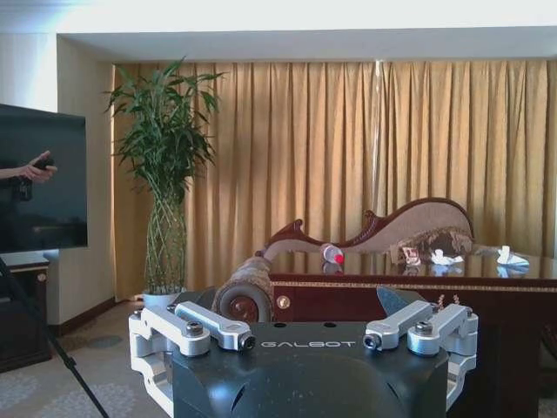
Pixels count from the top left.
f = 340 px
larger camera distance the bottle at (331, 252) or the spot at (461, 16) = The spot at (461, 16)
the table at (348, 301) z distance from camera = 4 feet
greater camera distance (the spot at (204, 196), the spot at (305, 33)) = The spot at (204, 196)
farthest of the spot at (53, 17) and the spot at (113, 212) = The spot at (113, 212)
